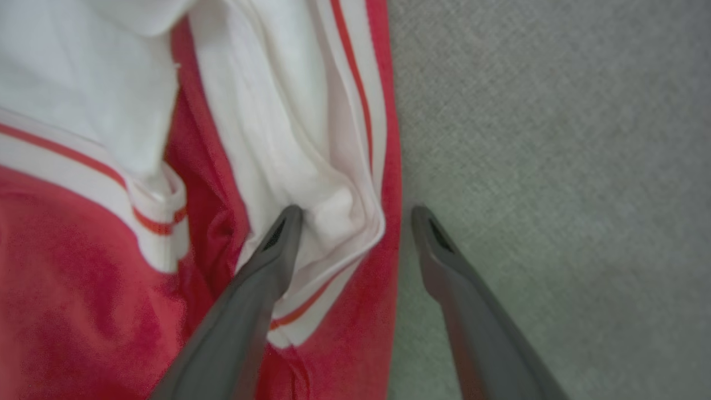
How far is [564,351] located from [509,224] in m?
0.063

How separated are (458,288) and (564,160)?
6.6 centimetres

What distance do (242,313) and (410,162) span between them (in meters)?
0.068

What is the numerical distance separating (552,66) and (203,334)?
5.17 inches

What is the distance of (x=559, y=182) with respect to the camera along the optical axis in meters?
0.100

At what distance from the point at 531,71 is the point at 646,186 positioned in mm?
67

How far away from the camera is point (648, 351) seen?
0.117 metres

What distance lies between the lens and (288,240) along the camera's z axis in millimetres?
89

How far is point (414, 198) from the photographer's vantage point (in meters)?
0.097

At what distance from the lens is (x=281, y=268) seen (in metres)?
0.084

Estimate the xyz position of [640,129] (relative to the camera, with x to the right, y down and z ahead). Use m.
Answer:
(0.107, -0.027, 0.101)

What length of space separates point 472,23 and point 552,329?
0.389 ft

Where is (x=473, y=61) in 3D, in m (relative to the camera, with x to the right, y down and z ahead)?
(0.039, -0.046, 0.091)

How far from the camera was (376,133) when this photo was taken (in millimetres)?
93

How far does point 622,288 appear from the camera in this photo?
11.0 cm

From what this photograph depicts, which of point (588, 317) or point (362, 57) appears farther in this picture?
point (588, 317)

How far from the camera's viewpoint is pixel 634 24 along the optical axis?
95 mm

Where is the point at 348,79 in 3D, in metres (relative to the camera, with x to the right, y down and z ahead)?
(-0.002, -0.039, 0.089)

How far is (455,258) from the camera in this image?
0.266ft
